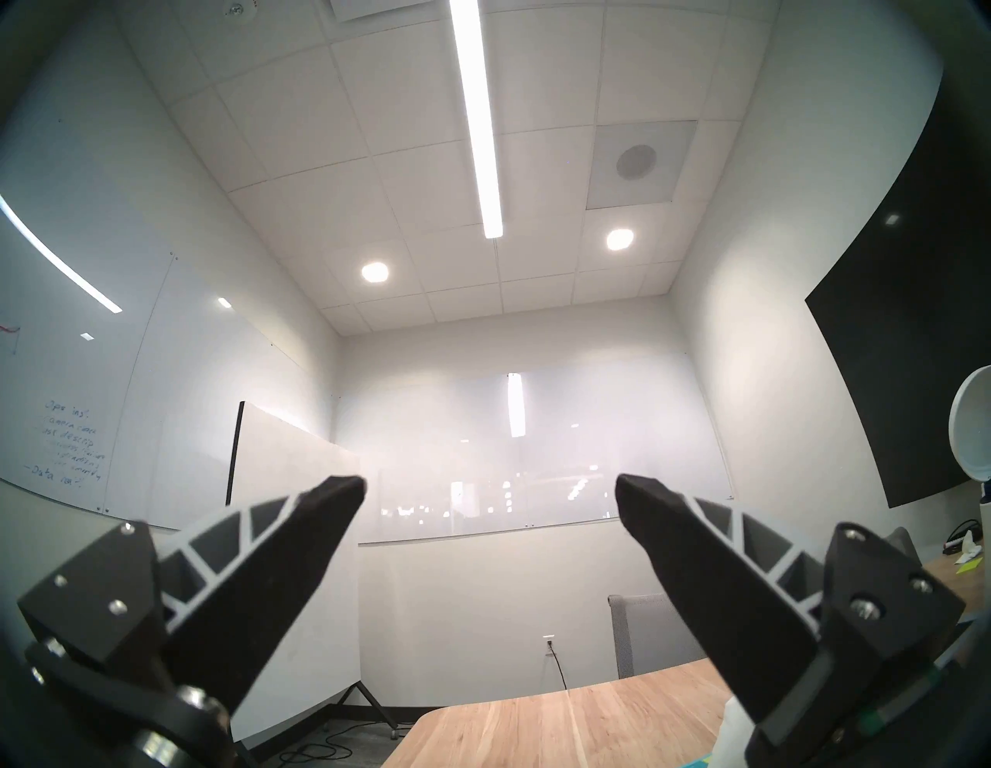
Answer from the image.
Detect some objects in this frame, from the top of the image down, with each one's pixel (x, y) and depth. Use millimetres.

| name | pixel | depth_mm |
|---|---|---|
| linear ceiling light | [465, 16] | 1239 |
| ceiling speaker | [636, 163] | 2126 |
| round recessed light | [618, 239] | 2702 |
| round recessed light | [375, 272] | 2760 |
| wall-mounted whiteboard | [198, 359] | 1709 |
| linear ceiling light | [516, 410] | 3017 |
| wall-mounted whiteboard | [443, 459] | 2912 |
| gray chair | [650, 635] | 932 |
| wall-mounted whiteboard | [318, 658] | 1810 |

